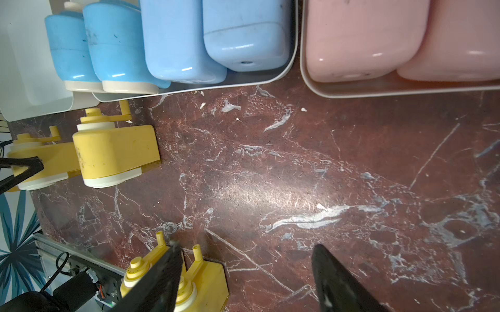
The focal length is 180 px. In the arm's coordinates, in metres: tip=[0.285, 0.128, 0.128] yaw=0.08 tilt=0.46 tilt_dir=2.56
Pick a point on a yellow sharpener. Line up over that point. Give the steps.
Yellow sharpener: at (115, 152)
Where the gripper would land: (284, 181)
Error right in the picture ≈ -0.192 m
Error up in the picture ≈ 0.028 m
Picture right, in the arm's axes = (cos(yaw), sin(yaw)) = (cos(0.08), sin(0.08)) = (0.997, 0.080)
Picture up, in the arm's axes = (-sin(yaw), cos(yaw)) = (-0.080, 0.997)
Move = error right × picture right + error up × picture up = -0.192 × (0.997, 0.080) + 0.028 × (-0.080, 0.997) = (-0.194, 0.013) m
Target = tip + move = (0.285, 0.128) + (-0.194, 0.013) = (0.091, 0.141) m
Length of the move = √((-0.194)² + 0.013²) = 0.194 m
Already lined up (within 0.02 m)? 0.194 ≥ 0.02, so no
